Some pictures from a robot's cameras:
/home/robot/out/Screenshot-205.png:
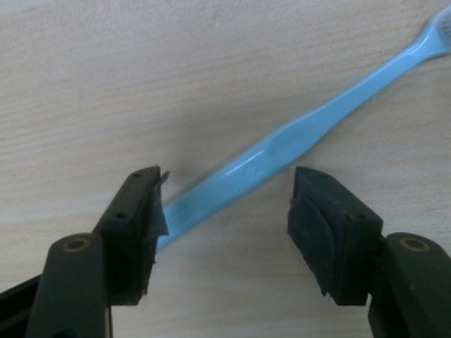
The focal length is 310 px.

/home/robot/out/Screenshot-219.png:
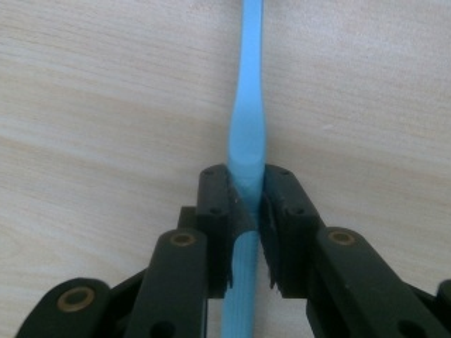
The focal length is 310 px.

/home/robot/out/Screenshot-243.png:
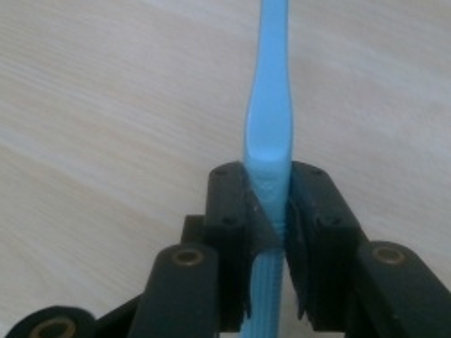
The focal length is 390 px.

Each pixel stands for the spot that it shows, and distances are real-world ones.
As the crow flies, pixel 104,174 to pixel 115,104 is 0.030 m.
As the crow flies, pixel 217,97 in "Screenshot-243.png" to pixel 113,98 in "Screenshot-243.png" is 0.045 m.
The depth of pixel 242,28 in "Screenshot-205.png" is 0.103 m.
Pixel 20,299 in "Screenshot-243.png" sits 0.165 m from the camera.
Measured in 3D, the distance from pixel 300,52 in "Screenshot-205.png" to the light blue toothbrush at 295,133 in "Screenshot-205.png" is 0.027 m.
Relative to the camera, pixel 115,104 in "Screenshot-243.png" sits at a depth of 0.165 m.
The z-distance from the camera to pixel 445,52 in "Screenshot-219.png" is 0.111 m.
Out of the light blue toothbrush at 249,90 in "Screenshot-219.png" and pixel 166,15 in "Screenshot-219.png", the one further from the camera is pixel 166,15 in "Screenshot-219.png".
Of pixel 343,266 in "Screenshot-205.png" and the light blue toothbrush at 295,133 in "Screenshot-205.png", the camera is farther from the light blue toothbrush at 295,133 in "Screenshot-205.png".
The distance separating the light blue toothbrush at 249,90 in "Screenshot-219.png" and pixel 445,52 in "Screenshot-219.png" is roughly 0.078 m.
